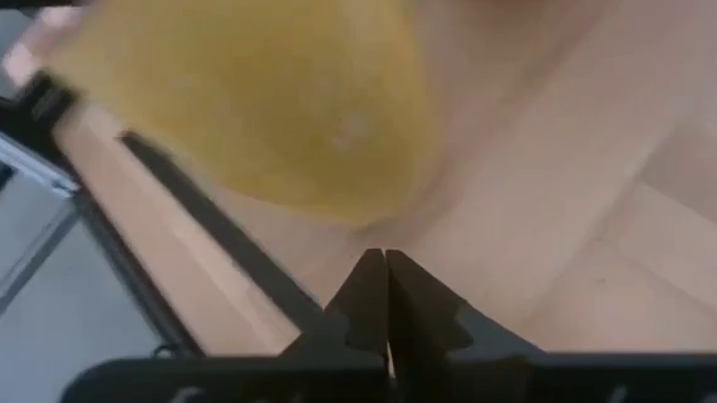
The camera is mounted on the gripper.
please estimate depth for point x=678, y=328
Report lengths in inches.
10.0 in
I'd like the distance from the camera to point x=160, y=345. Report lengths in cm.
38.5 cm
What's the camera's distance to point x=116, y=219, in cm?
45.1 cm
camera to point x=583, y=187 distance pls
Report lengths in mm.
160 mm
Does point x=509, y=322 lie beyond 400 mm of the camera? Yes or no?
no
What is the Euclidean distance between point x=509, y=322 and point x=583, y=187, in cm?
6.0 cm
